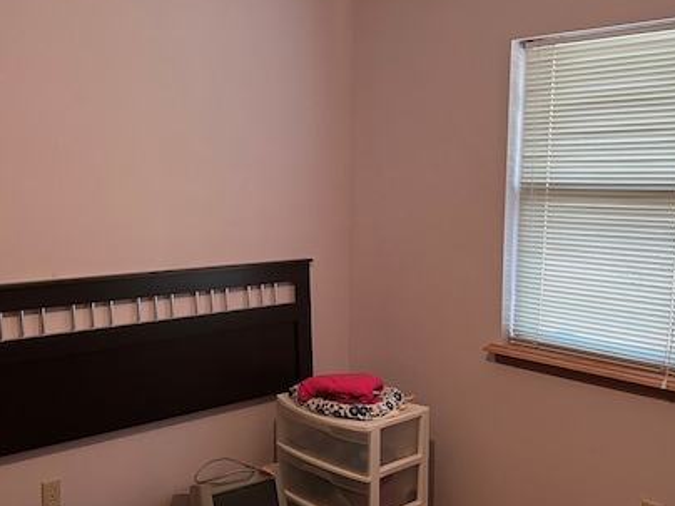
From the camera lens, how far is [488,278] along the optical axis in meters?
3.07

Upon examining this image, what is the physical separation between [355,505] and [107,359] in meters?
1.07

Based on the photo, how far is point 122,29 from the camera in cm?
281

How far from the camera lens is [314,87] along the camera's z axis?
11.2 feet

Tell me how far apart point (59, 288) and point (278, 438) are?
110cm

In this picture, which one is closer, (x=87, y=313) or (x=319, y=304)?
(x=87, y=313)

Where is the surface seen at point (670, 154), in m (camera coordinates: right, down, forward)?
(1.09, -0.32, 2.56)

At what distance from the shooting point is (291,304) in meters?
3.38

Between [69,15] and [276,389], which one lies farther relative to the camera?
[276,389]

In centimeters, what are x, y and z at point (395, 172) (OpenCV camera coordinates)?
(25, -35, 339)

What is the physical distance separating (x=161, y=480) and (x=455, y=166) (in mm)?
1708

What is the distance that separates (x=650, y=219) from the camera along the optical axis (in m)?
2.62

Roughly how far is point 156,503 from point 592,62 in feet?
7.62

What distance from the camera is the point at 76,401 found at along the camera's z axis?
2768 mm

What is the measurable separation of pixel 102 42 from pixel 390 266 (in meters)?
1.49

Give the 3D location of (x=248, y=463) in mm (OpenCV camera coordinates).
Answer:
(-383, 904, 3340)

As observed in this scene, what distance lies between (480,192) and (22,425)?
1.87 m

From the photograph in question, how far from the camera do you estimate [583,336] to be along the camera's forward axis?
2.84 m

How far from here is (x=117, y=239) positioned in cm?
286

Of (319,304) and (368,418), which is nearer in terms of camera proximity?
(368,418)

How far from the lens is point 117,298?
284cm
